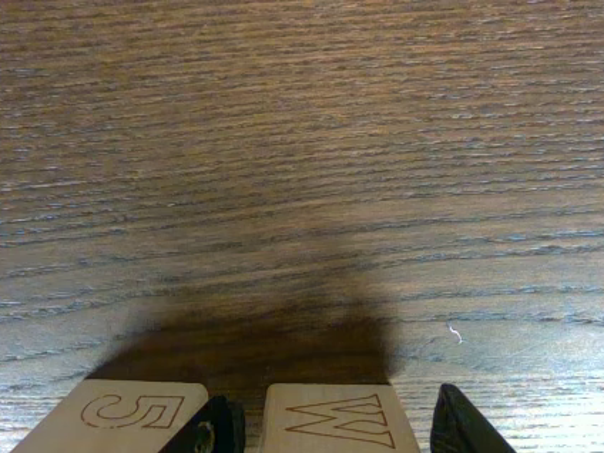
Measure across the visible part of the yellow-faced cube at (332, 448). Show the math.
Actual size ≈ 2.8 cm
Edges: (261, 448), (418, 448)
Apparent size = 418 − 261 = 157 px
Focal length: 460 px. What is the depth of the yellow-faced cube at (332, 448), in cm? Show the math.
Distance = focal length × actual size / apparent size = 460 × 2.8 / 157 = 8.2 cm
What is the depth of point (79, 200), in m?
0.100
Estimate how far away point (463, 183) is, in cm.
10.1
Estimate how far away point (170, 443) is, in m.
0.073
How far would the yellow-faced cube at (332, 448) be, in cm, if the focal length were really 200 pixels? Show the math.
Distance = focal length × actual size / apparent size = 200 × 2.8 / 157 = 3.6 cm
